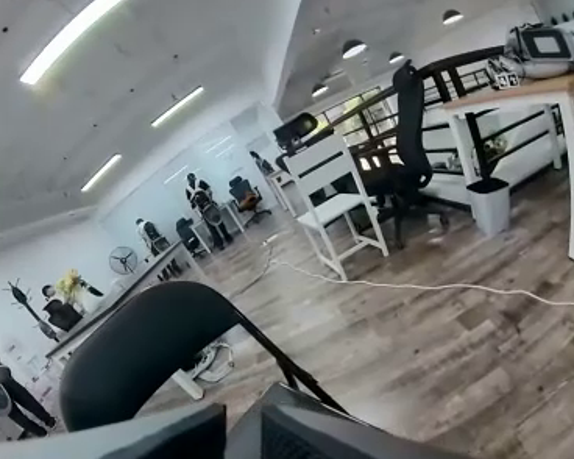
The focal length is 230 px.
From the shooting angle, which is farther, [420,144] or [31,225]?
[31,225]

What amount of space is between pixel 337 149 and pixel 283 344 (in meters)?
1.177

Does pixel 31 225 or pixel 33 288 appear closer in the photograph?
pixel 33 288

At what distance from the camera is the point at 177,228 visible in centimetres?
552.7

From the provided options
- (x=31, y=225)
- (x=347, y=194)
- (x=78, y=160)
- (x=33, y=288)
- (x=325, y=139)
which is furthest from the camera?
(x=78, y=160)

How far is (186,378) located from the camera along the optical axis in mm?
1072

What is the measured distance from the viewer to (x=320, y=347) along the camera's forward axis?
1.109 m

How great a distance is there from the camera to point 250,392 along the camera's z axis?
1.009 metres

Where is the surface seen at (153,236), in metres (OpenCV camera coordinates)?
(-3.250, 0.060, 5.284)

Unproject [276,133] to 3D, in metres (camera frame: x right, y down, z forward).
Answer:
(-0.063, -0.732, 1.819)

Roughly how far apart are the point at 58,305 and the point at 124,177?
13.018 feet

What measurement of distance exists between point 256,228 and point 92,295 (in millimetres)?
3629

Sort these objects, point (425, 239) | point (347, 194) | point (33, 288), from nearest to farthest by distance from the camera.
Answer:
point (425, 239) < point (347, 194) < point (33, 288)

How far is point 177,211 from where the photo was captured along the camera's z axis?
5554mm

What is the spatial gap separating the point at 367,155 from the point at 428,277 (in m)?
0.956

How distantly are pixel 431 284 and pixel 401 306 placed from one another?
0.685 ft

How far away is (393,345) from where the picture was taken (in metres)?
0.923

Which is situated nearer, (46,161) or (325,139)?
(325,139)

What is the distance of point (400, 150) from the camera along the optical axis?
1718 millimetres

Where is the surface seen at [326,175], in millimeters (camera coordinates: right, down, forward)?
(232, -314, 1420)

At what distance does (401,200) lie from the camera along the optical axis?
189.2 cm

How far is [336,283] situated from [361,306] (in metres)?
0.359

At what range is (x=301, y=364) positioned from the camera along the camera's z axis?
3.466 feet
